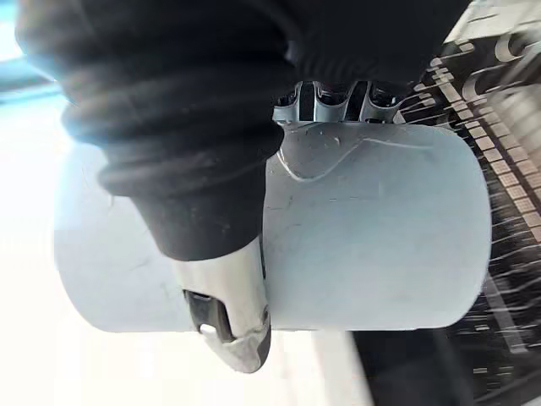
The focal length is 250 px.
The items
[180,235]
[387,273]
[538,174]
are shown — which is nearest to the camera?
[180,235]

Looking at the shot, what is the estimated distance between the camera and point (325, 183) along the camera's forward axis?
0.091 m

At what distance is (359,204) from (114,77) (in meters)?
0.082

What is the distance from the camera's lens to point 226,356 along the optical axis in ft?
0.295

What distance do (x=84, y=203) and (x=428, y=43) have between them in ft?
0.373

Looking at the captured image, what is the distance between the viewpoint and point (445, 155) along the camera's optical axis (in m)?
0.099

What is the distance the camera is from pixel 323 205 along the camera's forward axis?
0.092 m

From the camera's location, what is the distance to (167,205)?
6.7 centimetres

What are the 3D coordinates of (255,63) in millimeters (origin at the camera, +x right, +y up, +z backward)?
(-2, 29, -49)

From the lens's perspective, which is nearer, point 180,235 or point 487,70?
point 180,235

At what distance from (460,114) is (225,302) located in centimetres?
50.1

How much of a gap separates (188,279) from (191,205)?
26mm

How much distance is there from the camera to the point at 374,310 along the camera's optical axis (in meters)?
0.103

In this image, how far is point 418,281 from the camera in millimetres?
97

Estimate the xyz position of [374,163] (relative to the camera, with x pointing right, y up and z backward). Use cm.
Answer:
(4.1, 1.9, -9.5)

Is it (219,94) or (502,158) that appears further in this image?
(502,158)

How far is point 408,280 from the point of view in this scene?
0.320 feet

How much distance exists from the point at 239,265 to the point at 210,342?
3.3cm

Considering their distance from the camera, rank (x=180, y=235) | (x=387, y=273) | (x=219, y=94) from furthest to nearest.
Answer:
(x=387, y=273) → (x=180, y=235) → (x=219, y=94)

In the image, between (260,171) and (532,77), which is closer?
(260,171)

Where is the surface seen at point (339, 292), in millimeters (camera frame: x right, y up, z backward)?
(30, -31, -101)

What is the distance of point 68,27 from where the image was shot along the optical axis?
0.140 ft

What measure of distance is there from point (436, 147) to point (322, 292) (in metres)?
0.072
